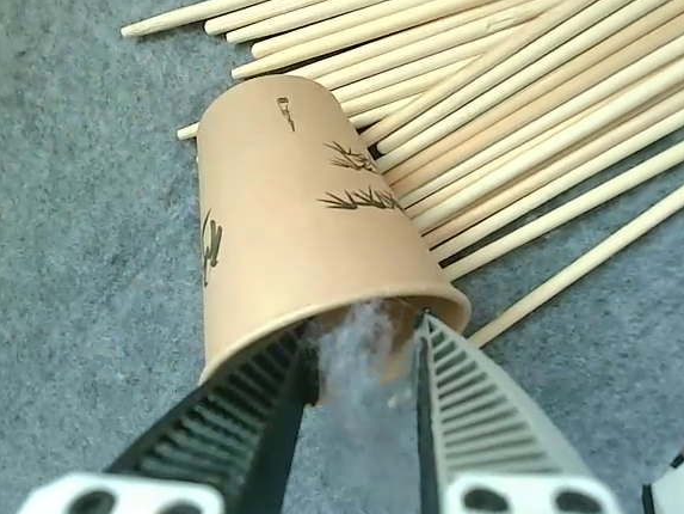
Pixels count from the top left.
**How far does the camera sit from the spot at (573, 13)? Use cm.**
about 17.1 cm

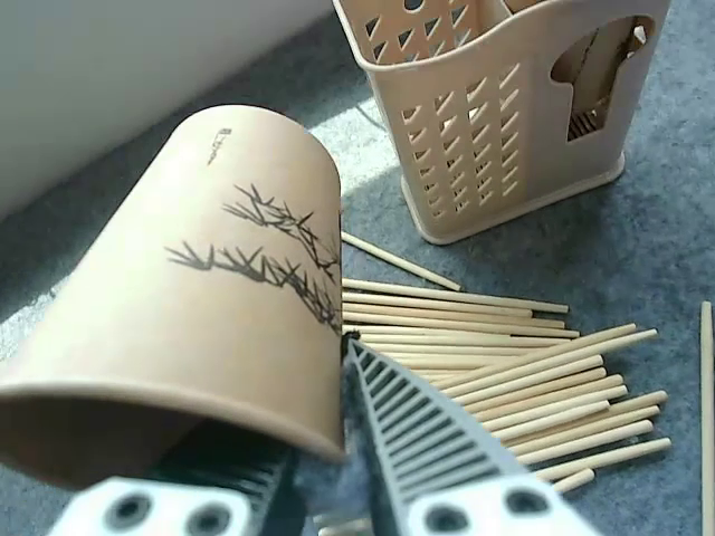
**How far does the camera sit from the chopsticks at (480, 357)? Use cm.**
about 30.2 cm

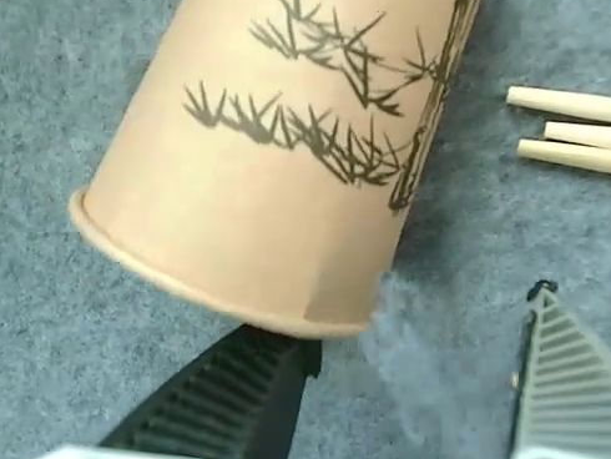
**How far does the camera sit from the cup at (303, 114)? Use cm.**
about 10.0 cm

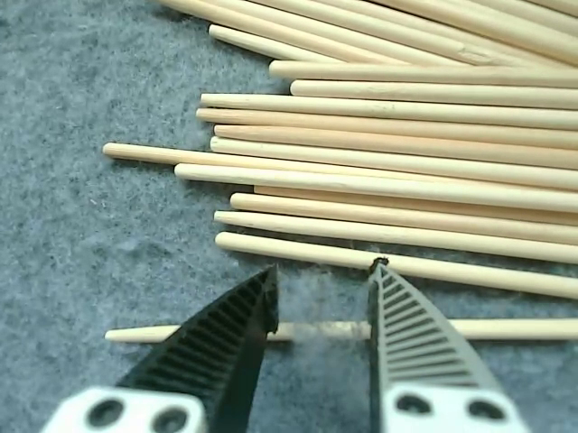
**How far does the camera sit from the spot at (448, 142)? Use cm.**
about 12.6 cm

